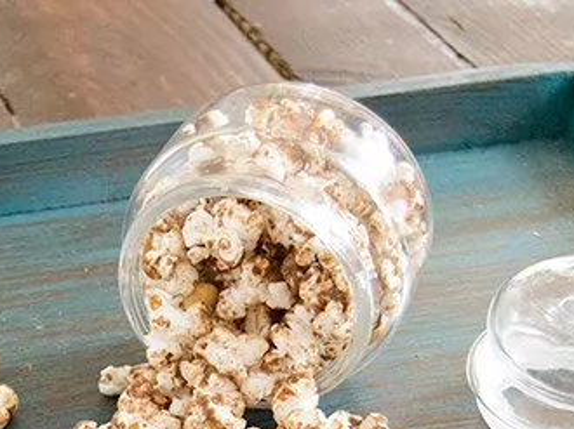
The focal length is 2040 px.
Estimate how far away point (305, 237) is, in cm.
69.7
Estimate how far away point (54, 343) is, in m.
0.759
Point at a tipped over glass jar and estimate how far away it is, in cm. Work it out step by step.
Position in the image: (275, 237)
Edge pixels: (150, 351), (393, 132)
Span in pixels = √((393 − 150)² + (351 − 132)²) = 327 px
Actual span ≈ 11.4 cm
Depth = focal length × actual span / span in pixels = 2040 × 11.4 / 327 = 71.1 cm
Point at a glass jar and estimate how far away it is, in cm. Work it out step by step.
Position in the image: (303, 186)
Edge pixels: (164, 148), (428, 249)
Span in pixels = √((428 − 164)² + (249 − 148)²) = 283 px
Actual span ≈ 9.9 cm
Depth = focal length × actual span / span in pixels = 2040 × 9.9 / 283 = 71.4 cm
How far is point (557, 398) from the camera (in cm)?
71.4
